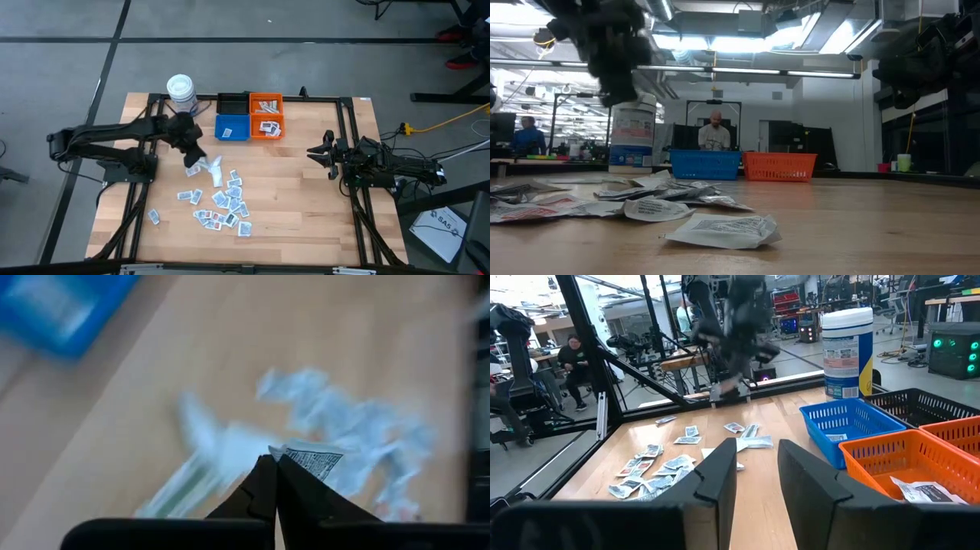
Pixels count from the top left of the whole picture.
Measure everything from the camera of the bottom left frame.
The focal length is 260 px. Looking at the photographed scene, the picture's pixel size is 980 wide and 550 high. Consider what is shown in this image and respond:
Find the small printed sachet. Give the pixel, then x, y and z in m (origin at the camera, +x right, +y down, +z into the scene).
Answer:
(316, 460), at (0.073, 0.049, 0.265)

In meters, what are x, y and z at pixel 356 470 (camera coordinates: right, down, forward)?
(0.123, 0.065, 0.286)

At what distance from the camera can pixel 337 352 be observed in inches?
12.56

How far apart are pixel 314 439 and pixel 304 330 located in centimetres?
12.8

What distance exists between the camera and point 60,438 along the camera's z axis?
0.574 feet

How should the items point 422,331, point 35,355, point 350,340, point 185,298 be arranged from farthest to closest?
point 422,331, point 350,340, point 185,298, point 35,355

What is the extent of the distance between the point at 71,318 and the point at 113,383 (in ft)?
0.188

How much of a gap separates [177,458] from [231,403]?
70 mm

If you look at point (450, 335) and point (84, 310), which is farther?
point (450, 335)

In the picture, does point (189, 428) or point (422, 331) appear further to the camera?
point (422, 331)

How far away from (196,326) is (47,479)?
0.166m

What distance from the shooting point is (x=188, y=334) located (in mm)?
237

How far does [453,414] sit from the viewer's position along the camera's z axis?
1.341 feet

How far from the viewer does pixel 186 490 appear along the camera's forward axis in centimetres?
20.3

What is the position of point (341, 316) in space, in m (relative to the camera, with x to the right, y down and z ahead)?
(0.125, -0.125, 0.338)

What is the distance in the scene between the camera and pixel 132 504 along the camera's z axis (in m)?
0.184

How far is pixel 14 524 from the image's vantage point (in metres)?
0.154

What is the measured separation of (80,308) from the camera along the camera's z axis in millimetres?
200
